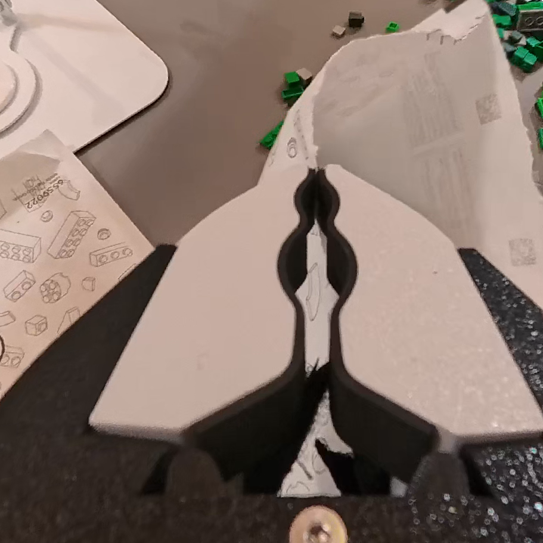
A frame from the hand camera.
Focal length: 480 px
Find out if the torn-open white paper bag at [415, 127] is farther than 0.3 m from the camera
Nope

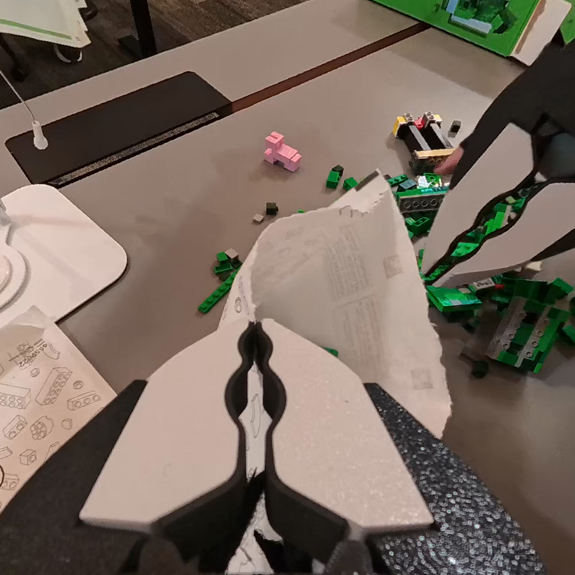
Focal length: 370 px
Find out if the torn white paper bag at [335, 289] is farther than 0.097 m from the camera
Yep

